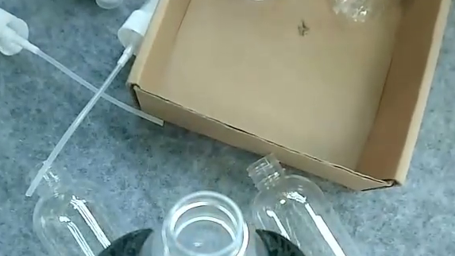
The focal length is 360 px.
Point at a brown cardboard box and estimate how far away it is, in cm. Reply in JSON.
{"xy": [329, 98], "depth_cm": 23.5}
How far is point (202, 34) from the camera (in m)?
0.235
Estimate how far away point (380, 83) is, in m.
0.240
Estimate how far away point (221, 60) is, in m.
0.234
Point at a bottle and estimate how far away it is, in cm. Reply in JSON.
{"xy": [291, 207], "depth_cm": 22.2}
